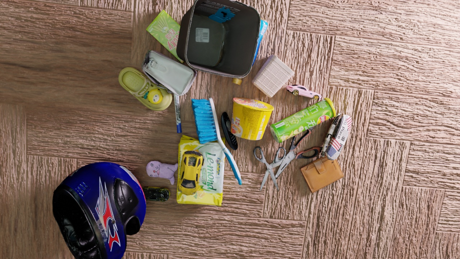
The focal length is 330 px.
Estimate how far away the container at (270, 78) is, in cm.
107.5
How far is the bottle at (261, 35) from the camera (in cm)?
106.9
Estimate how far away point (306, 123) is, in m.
1.077
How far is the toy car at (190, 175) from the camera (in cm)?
107.1
